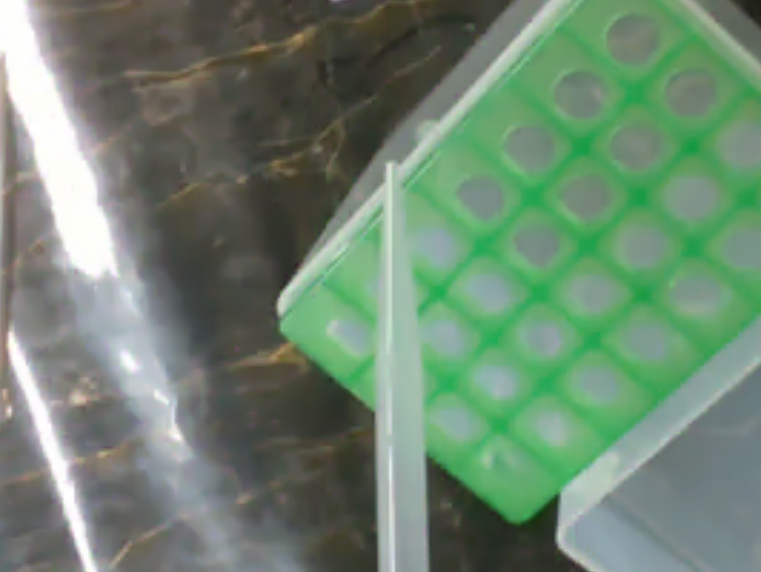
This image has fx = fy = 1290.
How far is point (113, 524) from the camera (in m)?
0.515
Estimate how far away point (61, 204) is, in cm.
46.2
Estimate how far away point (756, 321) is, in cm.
31.1
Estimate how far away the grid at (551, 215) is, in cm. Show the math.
Actual size ≈ 8.2 cm
Edges: (454, 116), (696, 364)
Apparent size = √((696 - 454)² + (364 - 116)²) = 347 px
Depth = focal length × actual size / apparent size = 1290 × 8.2 / 347 = 30.5 cm
